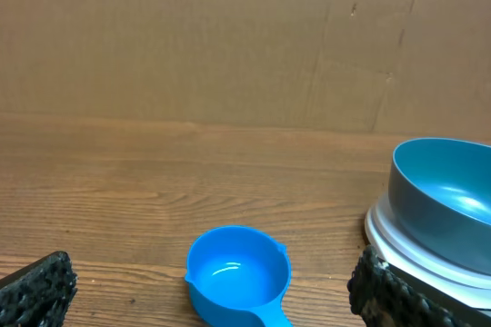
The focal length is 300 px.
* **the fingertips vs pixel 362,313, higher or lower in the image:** higher
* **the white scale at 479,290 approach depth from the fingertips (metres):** 0.116
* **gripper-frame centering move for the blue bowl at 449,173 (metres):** 0.277 to the right, 0.093 down
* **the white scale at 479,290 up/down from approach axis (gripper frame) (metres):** 0.145 down
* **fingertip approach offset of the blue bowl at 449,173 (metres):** 0.241
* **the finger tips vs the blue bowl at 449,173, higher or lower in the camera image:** lower
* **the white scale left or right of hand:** right
